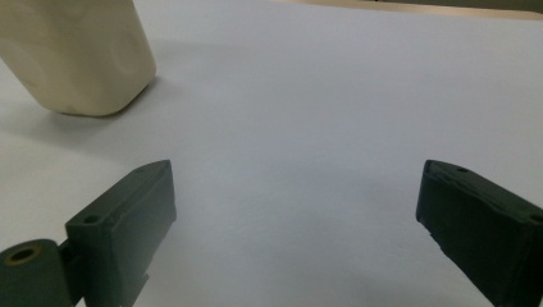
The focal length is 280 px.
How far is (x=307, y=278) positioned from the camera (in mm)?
125

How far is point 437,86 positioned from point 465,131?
55 mm

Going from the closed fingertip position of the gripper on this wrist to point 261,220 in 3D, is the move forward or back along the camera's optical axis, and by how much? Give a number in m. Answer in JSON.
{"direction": "forward", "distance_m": 0.035}

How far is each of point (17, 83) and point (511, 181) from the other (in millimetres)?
416

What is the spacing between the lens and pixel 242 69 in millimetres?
265

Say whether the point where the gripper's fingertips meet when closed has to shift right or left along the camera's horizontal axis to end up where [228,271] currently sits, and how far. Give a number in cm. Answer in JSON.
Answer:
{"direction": "left", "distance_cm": 2.9}

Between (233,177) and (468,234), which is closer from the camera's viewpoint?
(468,234)

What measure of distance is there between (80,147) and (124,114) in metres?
0.042

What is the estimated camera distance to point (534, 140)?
174 millimetres

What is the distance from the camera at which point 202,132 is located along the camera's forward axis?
203mm

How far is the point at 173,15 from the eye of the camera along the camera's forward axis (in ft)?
1.271

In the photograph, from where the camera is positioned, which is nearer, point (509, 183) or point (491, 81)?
point (509, 183)

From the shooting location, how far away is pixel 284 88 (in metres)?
0.236

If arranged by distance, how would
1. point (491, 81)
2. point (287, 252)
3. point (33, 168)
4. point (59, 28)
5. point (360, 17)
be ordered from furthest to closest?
1. point (360, 17)
2. point (491, 81)
3. point (33, 168)
4. point (59, 28)
5. point (287, 252)

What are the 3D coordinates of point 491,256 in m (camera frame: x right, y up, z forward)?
(0.054, -0.025, 0.067)

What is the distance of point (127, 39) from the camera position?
0.212 meters

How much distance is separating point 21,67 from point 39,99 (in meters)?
0.030

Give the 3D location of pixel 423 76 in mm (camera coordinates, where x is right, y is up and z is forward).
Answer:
(129, 65, 235)

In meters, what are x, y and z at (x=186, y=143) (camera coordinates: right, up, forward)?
(-0.059, 0.006, 0.195)

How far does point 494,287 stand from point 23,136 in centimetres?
29.1

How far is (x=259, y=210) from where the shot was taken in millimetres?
152

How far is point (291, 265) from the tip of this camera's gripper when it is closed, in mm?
49

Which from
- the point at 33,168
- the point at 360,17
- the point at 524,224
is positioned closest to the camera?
the point at 524,224

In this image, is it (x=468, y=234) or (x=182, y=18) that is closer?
(x=468, y=234)

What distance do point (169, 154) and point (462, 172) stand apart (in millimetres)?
165

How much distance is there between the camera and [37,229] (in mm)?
153

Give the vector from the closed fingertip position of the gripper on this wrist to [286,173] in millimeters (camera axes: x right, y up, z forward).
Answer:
(0, -6, 58)
